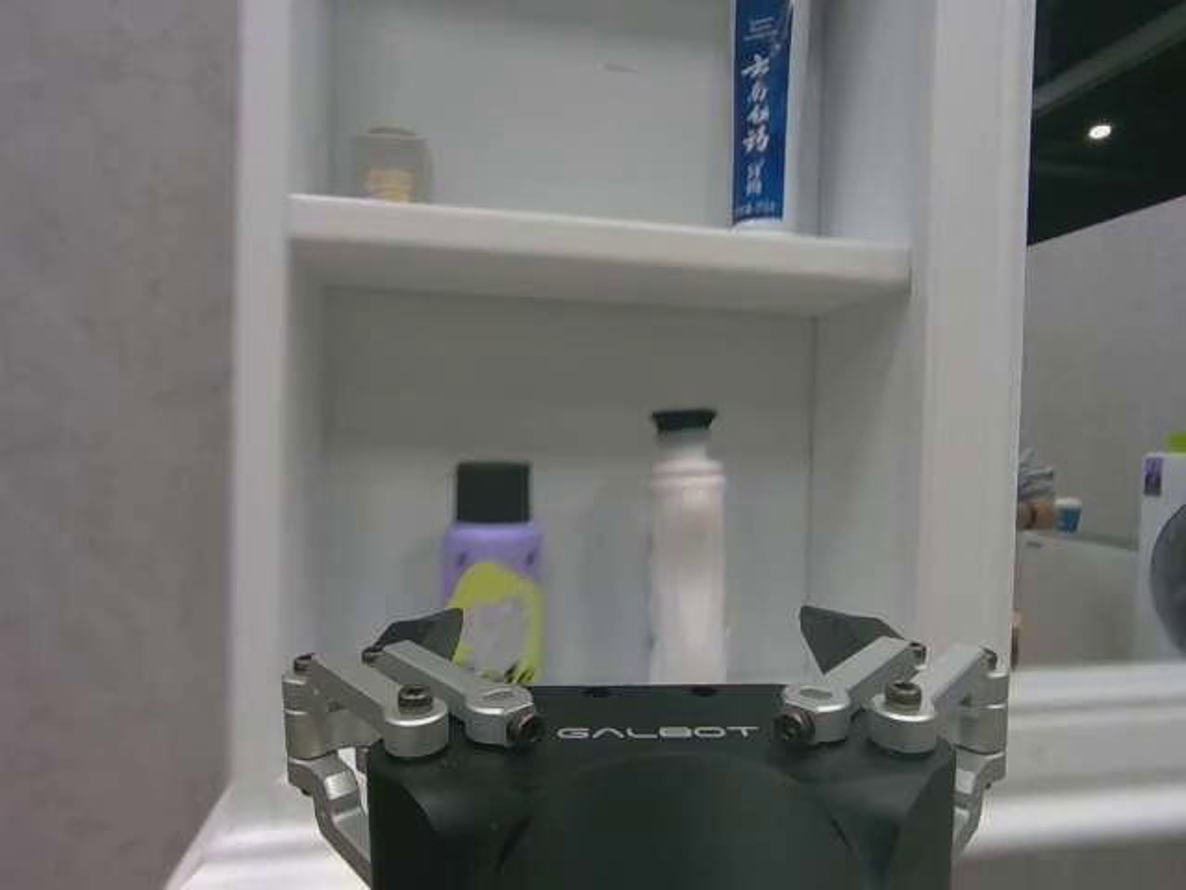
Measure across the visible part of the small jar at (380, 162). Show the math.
True size ≈ 3.3 cm
Edge pixels: (353, 160), (430, 168)
Size in the image = √((430 - 353)² + (168 - 160)²) = 77 px
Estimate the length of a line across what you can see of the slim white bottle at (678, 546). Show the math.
True size ≈ 3.3 cm
Edge pixels: (651, 546), (725, 546)
Size in the image = 725 - 651 = 74 px
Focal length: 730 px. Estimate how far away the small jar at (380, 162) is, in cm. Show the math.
Distance from the camera = focal length · true size / size in the image = 730 · 3.3 / 77 = 31.3 cm
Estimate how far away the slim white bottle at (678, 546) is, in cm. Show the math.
Distance from the camera = focal length · true size / size in the image = 730 · 3.3 / 74 = 32.6 cm
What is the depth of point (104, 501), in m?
0.336
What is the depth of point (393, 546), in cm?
36.5
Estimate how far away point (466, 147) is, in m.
0.351
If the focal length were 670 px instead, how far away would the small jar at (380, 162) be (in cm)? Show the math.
Distance from the camera = focal length · true size / size in the image = 670 · 3.3 / 77 = 28.7 cm
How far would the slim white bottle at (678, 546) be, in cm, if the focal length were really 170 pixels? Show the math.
Distance from the camera = focal length · true size / size in the image = 170 · 3.3 / 74 = 7.6 cm
